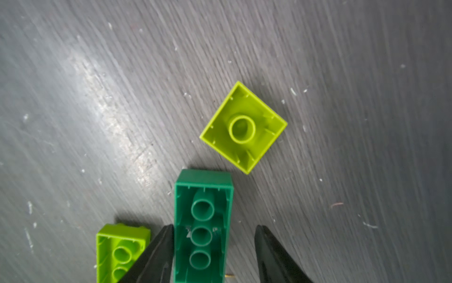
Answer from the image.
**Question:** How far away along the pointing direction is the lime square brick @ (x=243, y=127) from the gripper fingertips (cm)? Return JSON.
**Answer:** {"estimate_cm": 1.9}

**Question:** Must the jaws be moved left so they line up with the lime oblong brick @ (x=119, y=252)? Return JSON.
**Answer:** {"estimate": true}

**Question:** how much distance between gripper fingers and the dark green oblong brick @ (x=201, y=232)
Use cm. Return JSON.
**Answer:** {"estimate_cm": 1.1}

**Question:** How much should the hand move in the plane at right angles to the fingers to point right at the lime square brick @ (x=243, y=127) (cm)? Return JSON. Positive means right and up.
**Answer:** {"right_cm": 1.3, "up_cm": 5.5}

